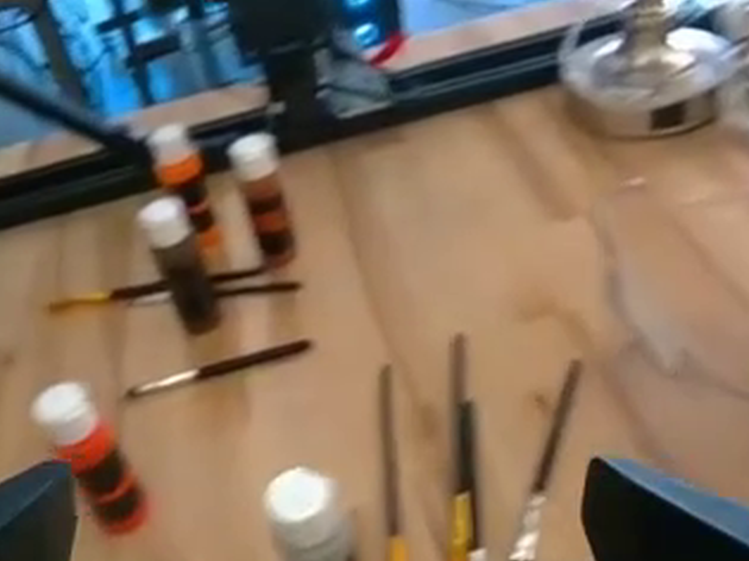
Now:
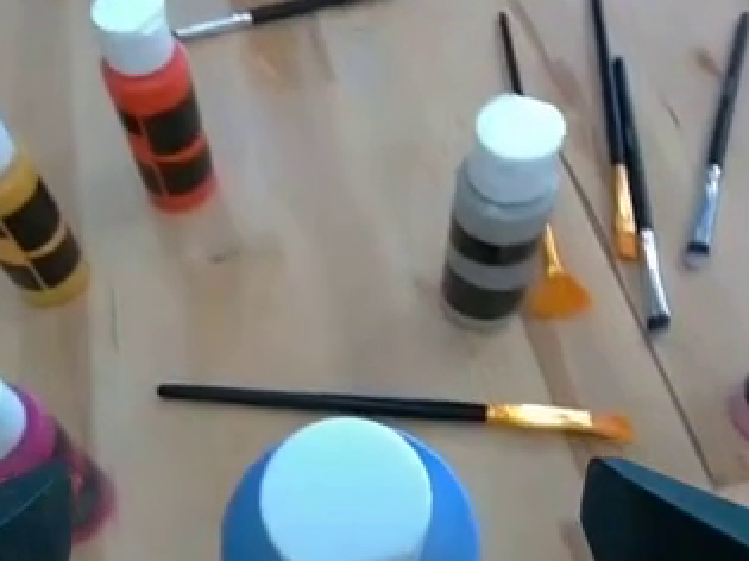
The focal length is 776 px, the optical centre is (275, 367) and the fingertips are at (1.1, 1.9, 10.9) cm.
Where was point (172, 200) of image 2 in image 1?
[113, 526]
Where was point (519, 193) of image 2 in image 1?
[308, 541]
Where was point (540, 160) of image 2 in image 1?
[315, 516]
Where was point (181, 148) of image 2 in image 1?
[113, 489]
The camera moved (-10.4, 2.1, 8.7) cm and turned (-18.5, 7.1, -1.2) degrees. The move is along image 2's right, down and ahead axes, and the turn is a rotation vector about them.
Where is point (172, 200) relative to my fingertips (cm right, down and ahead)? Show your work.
Same point in image 1: (113, 526)
Lens distortion: small
With the camera's turn undone = (113, 526) rotated by (18.5, -7.1, 1.2) degrees = (11, 269)
Shift in x = 11 - 172 = -161 px
Pixels from centre = 11 - 275 = -264 px
Depth = (focal length * move right - pixels from centre * move ahead) / shift = (776 * (-10.4) - (-264) * 8.7) / (-161) = (-8070.4 - (-2296.8)) / (-161) = -5773.6 / (-161) = 35.9 cm
Right of the camera = (x - centre x) * depth / focal length = (172 - 275) * 35.9 / 776 = -4.8 cm
Down from the camera = (y - centre y) * depth / focal length = (200 - 367) * 35.9 / 776 = -7.7 cm
Offset = (right, down, depth) - fingertips = (-4.8, -7.7, 35.9) - (1.1, 1.9, 10.9) = (-5.9, -9.6, 25.0) cm
Between the fingers? no
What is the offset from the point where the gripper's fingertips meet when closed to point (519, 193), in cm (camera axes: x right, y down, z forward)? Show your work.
Same point in image 1: (308, 541)
Lens distortion: small
With the camera's turn undone = (308, 541) rotated by (18.5, -7.1, 1.2) degrees = (210, 287)
Shift in x = 210 - 519 = -309 px
Pixels from centre = 210 - 275 = -65 px
Depth = (focal length * move right - pixels from centre * move ahead) / shift = (776 * (-10.4) - (-65) * 8.7) / (-309) = (-8070.4 - (-565.5)) / (-309) = -7504.9 / (-309) = 24.3 cm
Right of the camera = (x - centre x) * depth / focal length = (519 - 275) * 24.3 / 776 = 7.6 cm
Down from the camera = (y - centre y) * depth / focal length = (193 - 367) * 24.3 / 776 = -5.4 cm
Offset = (right, down, depth) - fingertips = (7.6, -5.4, 24.3) - (1.1, 1.9, 10.9) = (6.5, -7.3, 13.4) cm
Between the fingers? no
